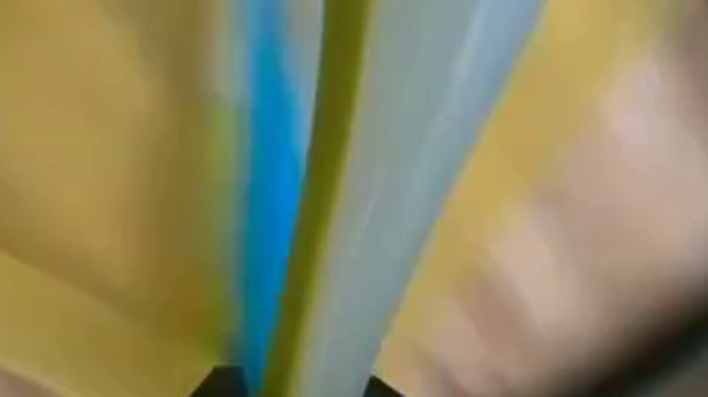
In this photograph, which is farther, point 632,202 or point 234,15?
point 632,202

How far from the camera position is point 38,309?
0.875 feet

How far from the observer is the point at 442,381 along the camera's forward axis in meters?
0.319

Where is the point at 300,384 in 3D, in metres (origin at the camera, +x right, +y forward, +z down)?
(-0.006, 0.082, 0.020)

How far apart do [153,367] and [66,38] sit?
0.127m

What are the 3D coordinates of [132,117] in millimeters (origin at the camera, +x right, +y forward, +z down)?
(-78, 260, -28)

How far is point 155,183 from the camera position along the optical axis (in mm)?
267

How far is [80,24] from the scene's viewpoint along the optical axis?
0.249m

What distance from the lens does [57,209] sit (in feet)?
0.854

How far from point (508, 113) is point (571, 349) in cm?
10.6

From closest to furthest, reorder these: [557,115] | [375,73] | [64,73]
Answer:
1. [375,73]
2. [64,73]
3. [557,115]

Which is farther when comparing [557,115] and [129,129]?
[557,115]

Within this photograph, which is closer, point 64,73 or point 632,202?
point 64,73

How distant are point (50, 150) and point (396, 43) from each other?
216mm

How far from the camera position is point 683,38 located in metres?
0.307

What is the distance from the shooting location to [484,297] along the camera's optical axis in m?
0.314

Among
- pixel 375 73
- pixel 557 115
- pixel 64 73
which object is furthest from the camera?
pixel 557 115

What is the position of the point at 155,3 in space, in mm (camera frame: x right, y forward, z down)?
(-68, 255, -66)

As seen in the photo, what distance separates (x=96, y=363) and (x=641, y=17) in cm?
23.8

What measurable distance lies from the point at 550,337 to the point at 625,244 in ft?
0.156

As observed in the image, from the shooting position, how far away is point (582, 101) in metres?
0.303

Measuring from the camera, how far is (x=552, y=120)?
30.2cm
